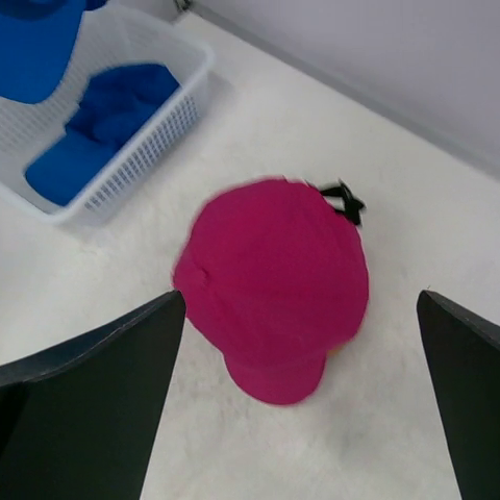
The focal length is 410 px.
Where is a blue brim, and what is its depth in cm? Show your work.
Pixel: (18, 56)
Endpoints: (27, 20), (27, 102)
Apparent span = 102 - 20 = 82 px
Real span ≈ 7.8 cm
Distance = focal length * real span / apparent span = 410 * 7.8 / 82 = 39.0 cm
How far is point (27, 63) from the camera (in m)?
0.405
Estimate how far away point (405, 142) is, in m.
0.624
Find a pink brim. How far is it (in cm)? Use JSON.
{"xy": [286, 385], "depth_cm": 42.9}
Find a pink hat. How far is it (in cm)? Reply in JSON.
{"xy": [271, 276], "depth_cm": 30.8}
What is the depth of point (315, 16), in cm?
62.1
